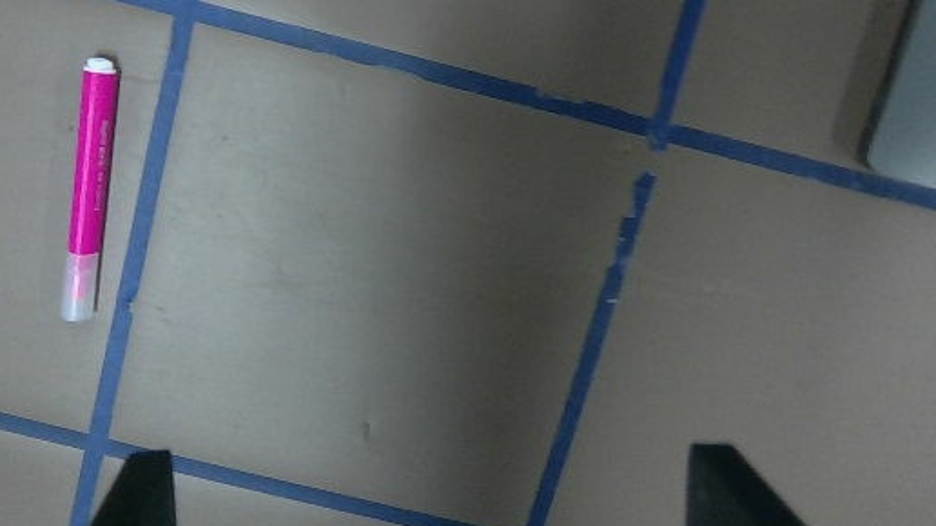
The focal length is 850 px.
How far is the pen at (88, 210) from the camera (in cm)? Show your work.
True size ≈ 13.1 cm
Edges: (78, 319), (102, 59)
Size in the image = √((102 − 78)² + (319 − 59)²) = 261 px
Distance from the camera = focal length × true size / size in the image = 850 × 13.1 / 261 = 42.7 cm
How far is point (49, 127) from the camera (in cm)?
41.3
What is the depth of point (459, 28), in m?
0.40
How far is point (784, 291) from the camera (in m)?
0.44
